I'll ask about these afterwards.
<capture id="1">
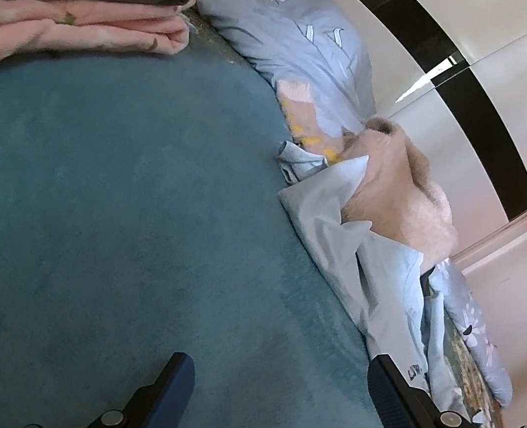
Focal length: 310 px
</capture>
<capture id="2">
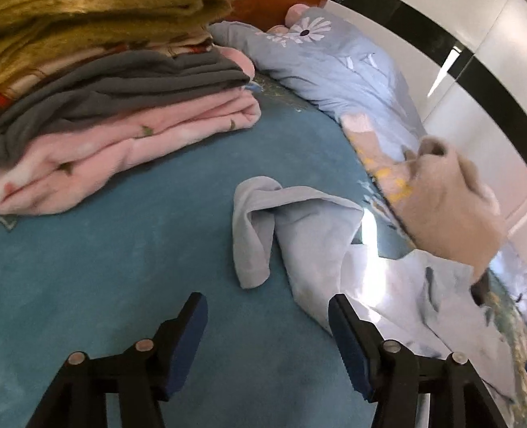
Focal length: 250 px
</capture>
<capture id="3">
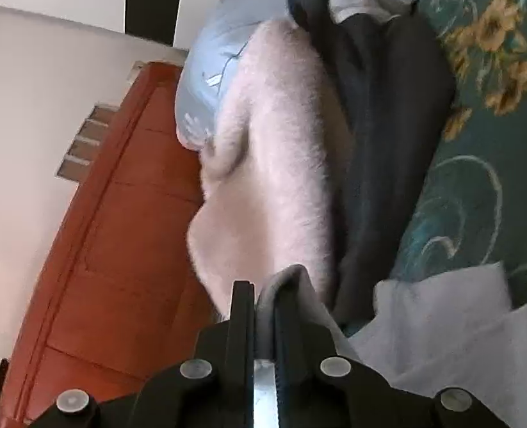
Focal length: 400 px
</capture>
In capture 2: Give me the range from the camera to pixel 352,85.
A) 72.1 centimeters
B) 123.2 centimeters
A
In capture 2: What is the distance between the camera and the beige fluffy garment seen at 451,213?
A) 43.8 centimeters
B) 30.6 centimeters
B
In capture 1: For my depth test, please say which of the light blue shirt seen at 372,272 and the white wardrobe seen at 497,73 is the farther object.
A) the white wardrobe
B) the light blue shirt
A
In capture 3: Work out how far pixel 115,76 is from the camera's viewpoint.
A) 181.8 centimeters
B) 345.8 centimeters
A
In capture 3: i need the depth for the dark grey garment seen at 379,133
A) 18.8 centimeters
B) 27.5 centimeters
B
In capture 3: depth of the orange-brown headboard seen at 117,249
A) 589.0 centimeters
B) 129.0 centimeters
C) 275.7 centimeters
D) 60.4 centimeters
B
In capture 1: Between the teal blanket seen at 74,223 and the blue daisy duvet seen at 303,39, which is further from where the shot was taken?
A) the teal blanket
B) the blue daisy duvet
B
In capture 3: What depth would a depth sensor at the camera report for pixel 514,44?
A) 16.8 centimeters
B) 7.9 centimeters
A
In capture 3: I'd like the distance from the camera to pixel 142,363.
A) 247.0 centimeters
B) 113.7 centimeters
B
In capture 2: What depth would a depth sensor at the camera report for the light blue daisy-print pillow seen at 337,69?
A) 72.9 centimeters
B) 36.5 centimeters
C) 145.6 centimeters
A
